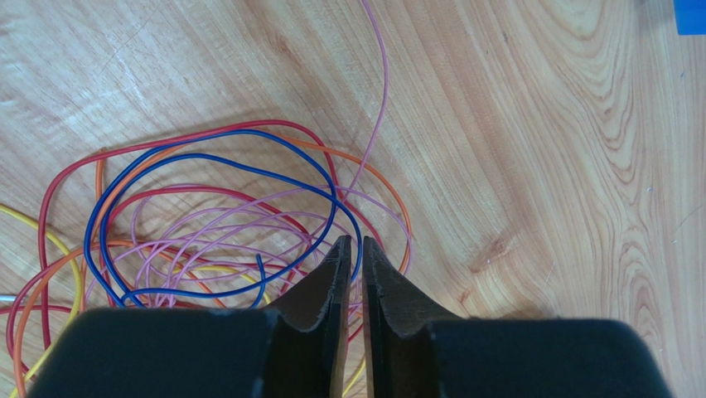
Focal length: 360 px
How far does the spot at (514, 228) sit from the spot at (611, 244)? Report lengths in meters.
They're about 0.088 meters apart.
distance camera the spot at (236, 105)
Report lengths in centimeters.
Close to 13.7 centimeters.
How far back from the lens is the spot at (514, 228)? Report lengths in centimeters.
The camera is 20.6 centimeters from the spot at (514, 228).
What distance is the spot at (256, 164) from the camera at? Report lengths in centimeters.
About 14.8 centimeters from the camera.
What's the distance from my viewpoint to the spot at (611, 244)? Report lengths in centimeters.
Roughly 23.9 centimeters from the viewpoint.
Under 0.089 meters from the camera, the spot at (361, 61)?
No.
